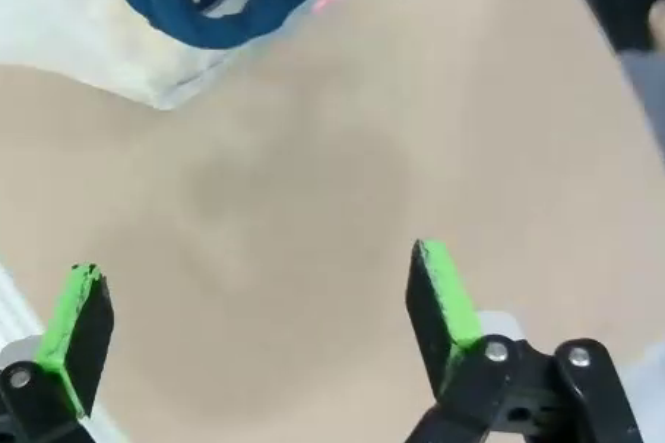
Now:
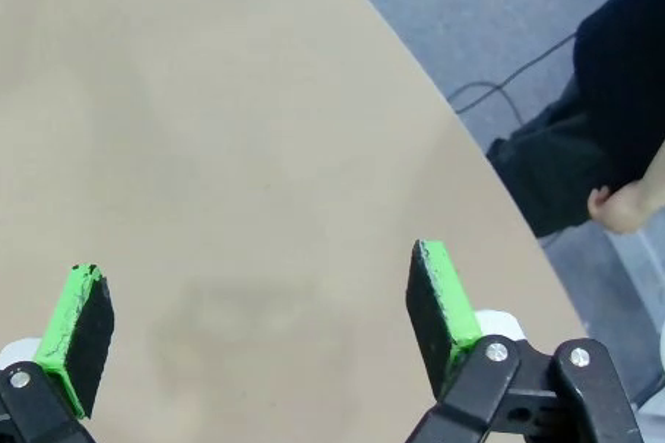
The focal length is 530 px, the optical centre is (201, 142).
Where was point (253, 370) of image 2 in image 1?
[345, 218]
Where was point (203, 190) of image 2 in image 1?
[280, 33]
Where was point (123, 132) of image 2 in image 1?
out of view
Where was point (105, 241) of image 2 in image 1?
[182, 98]
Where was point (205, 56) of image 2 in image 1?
out of view
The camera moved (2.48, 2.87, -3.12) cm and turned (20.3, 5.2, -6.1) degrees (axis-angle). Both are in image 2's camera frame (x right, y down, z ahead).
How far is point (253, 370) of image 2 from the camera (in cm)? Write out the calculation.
Same point in image 1: (345, 218)
Lens distortion: too large to triangulate
Depth by eye ≈ 43.3 cm
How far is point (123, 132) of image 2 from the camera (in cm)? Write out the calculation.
Same point in image 1: out of view, so can't triangulate
Depth by eye ≈ 50.5 cm
